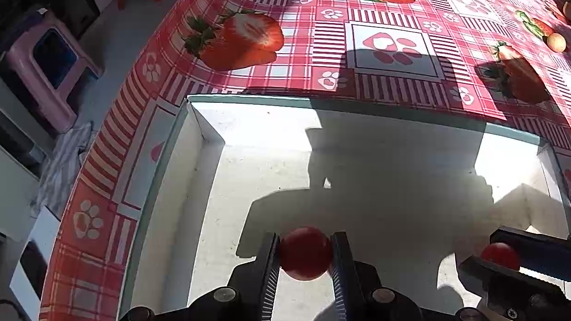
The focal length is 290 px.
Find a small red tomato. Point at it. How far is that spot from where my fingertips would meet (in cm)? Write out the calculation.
Where the fingertips would meet: pixel (304, 241), depth ≈ 13.1 cm
Small red tomato: pixel (306, 253), depth ≈ 10.8 cm
Forward = object depth - fingertip depth = 10.8 - 13.1 = -2.3 cm
Right of the fingertips ≈ 0.1 cm
Down from the fingertips ≈ -0.1 cm
Total distance = √(forward² + right² + down²) = √((-2.3)² + 0.1² + (-0.1)²) = 2.3 cm
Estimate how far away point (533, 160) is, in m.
0.132
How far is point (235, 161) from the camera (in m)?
0.149
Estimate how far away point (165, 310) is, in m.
0.109
